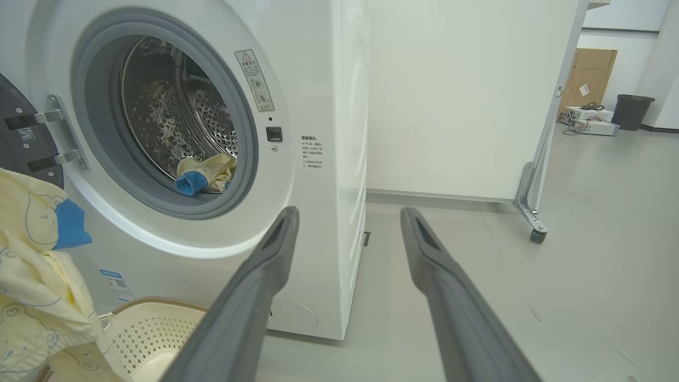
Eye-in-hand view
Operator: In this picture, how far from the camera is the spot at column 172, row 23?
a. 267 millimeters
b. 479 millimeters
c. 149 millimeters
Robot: a. 267 millimeters
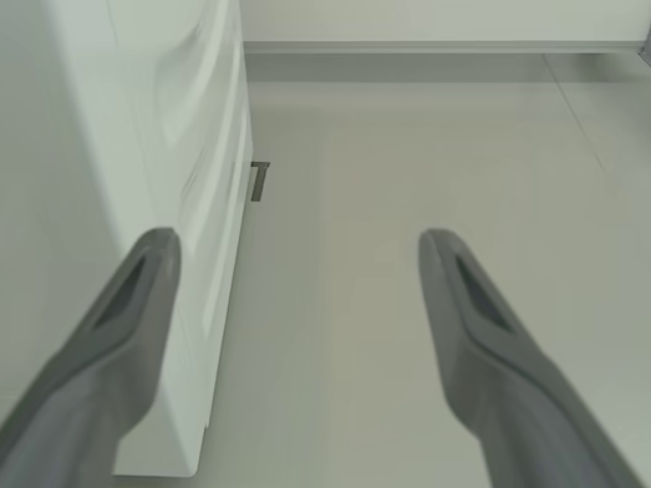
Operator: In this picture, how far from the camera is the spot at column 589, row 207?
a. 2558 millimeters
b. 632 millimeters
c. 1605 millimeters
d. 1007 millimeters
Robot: b. 632 millimeters
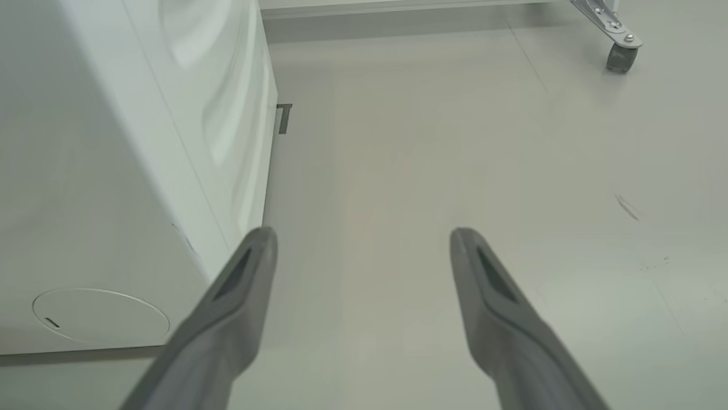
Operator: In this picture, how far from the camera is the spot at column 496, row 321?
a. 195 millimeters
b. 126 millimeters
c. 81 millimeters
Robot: c. 81 millimeters
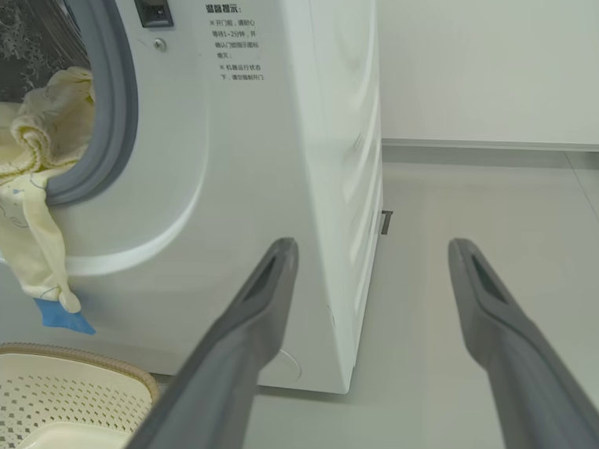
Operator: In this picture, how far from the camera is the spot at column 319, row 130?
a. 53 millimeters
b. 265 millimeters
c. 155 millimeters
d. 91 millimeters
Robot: b. 265 millimeters
